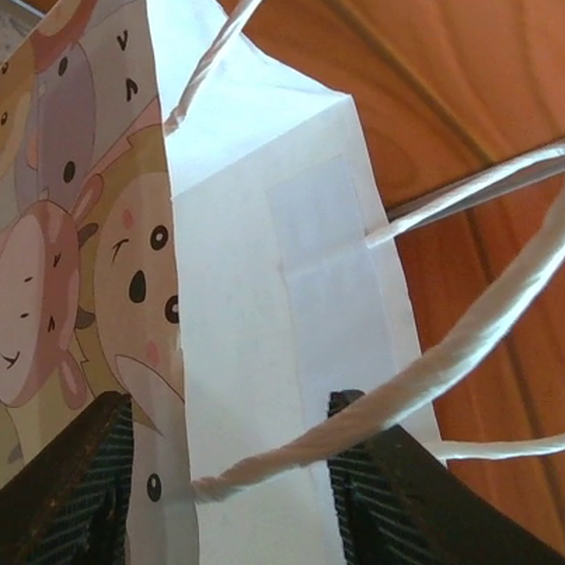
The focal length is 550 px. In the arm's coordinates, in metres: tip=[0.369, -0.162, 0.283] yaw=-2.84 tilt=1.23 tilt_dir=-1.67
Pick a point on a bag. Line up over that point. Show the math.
Bag: at (264, 271)
Where the gripper would land: (170, 430)
Offset right in the picture ≈ 0.077 m
Offset up in the picture ≈ 0.081 m
Picture right, in the arm's axes = (cos(yaw), sin(yaw)) = (cos(-2.84), sin(-2.84)) = (-0.955, -0.297)
Picture up, in the arm's axes = (-sin(yaw), cos(yaw)) = (0.297, -0.955)
Move = offset right * picture right + offset up * picture up = 0.077 * (-0.955, -0.297) + 0.081 * (0.297, -0.955) = (-0.049, -0.100) m
Target = tip + move = (0.369, -0.162) + (-0.049, -0.100) = (0.320, -0.262) m
Distance to move = sqrt((-0.049)^2 + (-0.100)^2) = 0.111 m
Lined up to begin with (within 0.02 m)? 0.111 >= 0.02, so no
